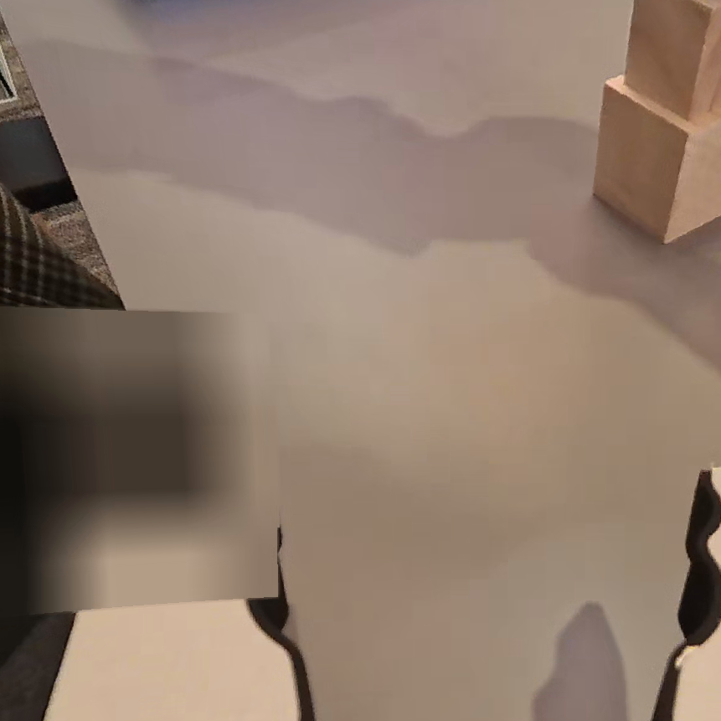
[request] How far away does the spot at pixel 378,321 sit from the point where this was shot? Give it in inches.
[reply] 11.7in
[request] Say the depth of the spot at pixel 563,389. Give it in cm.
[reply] 25.3cm
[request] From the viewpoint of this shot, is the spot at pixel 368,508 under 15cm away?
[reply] no
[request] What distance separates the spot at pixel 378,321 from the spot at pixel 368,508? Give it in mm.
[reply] 93mm
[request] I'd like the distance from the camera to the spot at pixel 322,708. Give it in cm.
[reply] 18.4cm
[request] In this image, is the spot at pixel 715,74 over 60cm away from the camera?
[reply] no
